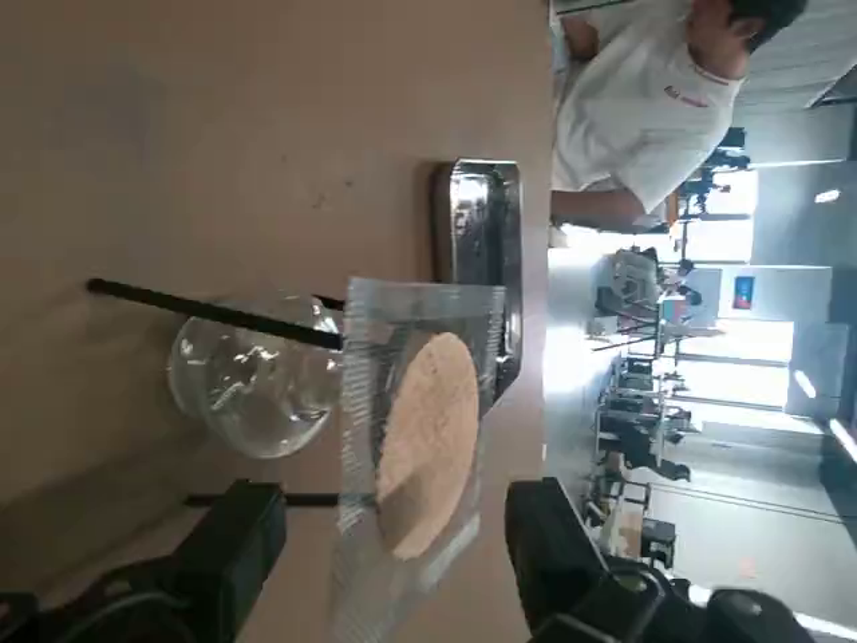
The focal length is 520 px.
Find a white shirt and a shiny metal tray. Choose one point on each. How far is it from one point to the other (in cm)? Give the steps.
White shirt: at (644, 114), depth: about 128.8 cm
Shiny metal tray: at (477, 193), depth: about 55.2 cm
Offset across the image: about 62.1 cm
Depth offset = 128.8 - 55.2 = 73.6 cm
Total distance = sqrt(offset across the image^2 + depth offset^2) = sqrt(62.1^2 + 73.6^2) = 96.3 cm
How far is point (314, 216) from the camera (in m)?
0.32
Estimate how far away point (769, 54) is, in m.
4.59
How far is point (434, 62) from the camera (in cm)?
44.7
